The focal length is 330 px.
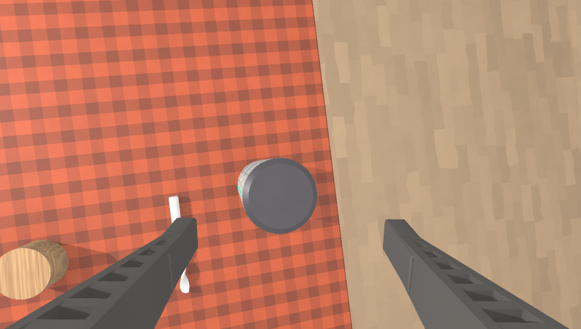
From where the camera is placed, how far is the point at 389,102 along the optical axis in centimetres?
107.8

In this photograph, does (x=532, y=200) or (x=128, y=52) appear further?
(x=532, y=200)

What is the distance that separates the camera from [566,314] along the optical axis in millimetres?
1207

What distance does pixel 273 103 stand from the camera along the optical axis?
35.8 cm

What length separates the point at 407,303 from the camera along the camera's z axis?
42.90 inches

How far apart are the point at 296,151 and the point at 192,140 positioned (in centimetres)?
11.2

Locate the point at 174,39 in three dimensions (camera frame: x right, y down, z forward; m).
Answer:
(-0.120, -0.130, 0.339)

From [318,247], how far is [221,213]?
11.5 cm

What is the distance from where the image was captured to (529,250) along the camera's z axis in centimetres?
117.8

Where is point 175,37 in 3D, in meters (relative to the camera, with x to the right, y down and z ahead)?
(-0.120, -0.132, 0.340)

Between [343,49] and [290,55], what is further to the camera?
[343,49]

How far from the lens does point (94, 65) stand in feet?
1.07

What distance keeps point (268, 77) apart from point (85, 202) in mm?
224

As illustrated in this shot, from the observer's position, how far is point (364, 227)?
1.06 meters

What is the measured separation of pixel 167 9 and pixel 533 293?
145.2 centimetres

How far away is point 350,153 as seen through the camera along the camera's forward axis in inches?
41.46

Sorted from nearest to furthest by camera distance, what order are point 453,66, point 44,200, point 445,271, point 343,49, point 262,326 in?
point 445,271 → point 44,200 → point 262,326 → point 343,49 → point 453,66
